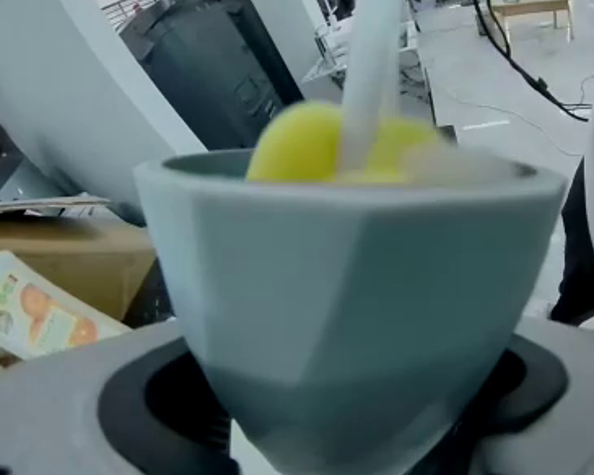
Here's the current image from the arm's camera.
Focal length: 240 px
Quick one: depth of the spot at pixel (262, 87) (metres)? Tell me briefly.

1.049 meters, roughly.

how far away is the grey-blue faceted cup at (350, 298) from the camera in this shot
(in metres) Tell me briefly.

0.040 meters.

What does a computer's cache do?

It keeps often-used data close at hand so it can be reached faster.

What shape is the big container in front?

Faceted, narrowing toward the bottom

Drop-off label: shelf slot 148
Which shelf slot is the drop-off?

Slot 148

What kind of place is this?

It looks like an indoor workspace with a pale floor and cables lying around.

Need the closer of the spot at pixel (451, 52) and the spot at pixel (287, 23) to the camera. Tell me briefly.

Pretty sure it's the spot at pixel (287, 23).

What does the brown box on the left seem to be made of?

It seems to be made of cardboard.

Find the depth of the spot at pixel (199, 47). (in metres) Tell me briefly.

Roughly 0.735 meters.

